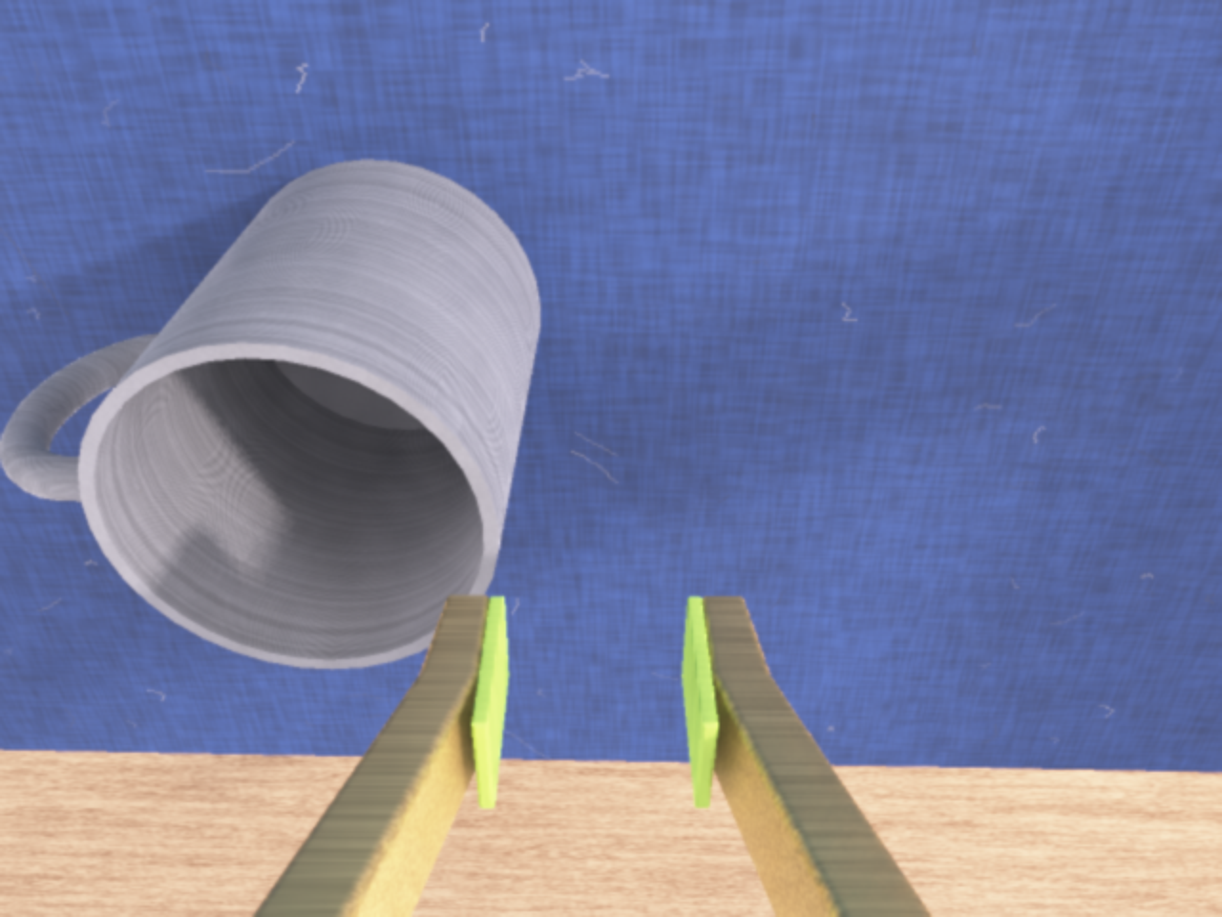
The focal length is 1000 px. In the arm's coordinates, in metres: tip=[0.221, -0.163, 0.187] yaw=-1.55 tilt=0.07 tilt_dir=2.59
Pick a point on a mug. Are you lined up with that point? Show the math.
Mug: at (298, 455)
Going straight down, the gripper lands at: (615, 301)
Gap right in the picture ≈ -0.086 m
Gap up in the picture ≈ -0.034 m
Picture right, in the arm's axes = (cos(yaw), sin(yaw)) = (cos(-1.55), sin(-1.55)) = (0.021, -1.000)
Picture up, in the arm's axes = (-sin(yaw), cos(yaw)) = (1.000, 0.021)
Move = gap right * picture right + gap up * picture up = -0.086 * (0.021, -1.000) + (-0.034) * (1.000, 0.021) = (-0.036, 0.085) m
New position = tip + move = (0.221, -0.163) + (-0.036, 0.085) = (0.185, -0.078) m
Length of the move = sqrt((-0.036)^2 + 0.085^2) = 0.092 m
Lined up (within 0.02 m)? 0.092 >= 0.02, so no
